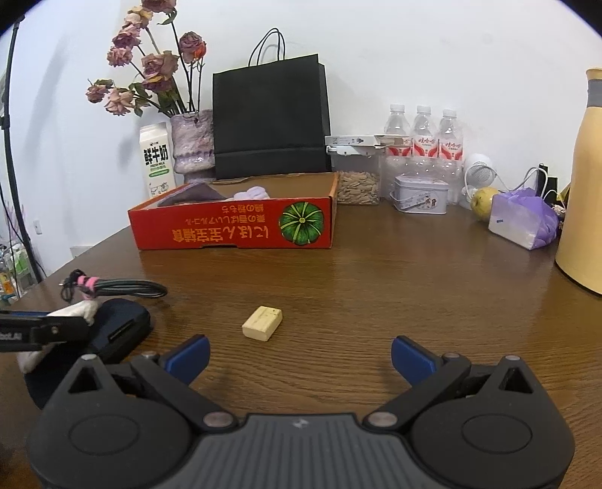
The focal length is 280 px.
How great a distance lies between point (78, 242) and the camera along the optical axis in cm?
98.0

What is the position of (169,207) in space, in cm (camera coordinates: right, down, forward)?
(-19.5, -9.3, 37.0)

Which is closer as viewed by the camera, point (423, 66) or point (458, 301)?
point (458, 301)

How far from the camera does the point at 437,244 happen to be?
37.3 cm

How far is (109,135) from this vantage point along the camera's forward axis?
0.71m

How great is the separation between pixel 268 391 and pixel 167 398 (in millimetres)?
123

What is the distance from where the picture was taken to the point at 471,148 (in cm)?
53.5

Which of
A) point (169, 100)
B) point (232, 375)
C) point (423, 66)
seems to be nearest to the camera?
point (232, 375)

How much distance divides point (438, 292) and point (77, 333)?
32.3 cm

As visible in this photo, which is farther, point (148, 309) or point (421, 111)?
point (421, 111)

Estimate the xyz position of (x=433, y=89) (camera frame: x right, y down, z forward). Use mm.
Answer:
(304, -422, 497)

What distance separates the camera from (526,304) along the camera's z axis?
0.23 meters

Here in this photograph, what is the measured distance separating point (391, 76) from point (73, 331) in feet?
2.33

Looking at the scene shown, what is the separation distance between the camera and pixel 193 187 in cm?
41.0

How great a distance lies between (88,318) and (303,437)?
0.736 feet

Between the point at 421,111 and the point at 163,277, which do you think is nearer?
the point at 163,277

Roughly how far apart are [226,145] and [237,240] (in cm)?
30.9

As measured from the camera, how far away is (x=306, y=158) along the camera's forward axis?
53.6 cm

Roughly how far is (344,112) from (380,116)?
0.283 ft

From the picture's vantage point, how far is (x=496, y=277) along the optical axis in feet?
0.92

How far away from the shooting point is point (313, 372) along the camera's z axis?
18.7 centimetres

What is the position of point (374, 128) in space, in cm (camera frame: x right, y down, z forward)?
(16.9, -33.3, 57.9)

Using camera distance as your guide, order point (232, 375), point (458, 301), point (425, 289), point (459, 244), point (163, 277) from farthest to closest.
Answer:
1. point (459, 244)
2. point (163, 277)
3. point (425, 289)
4. point (458, 301)
5. point (232, 375)
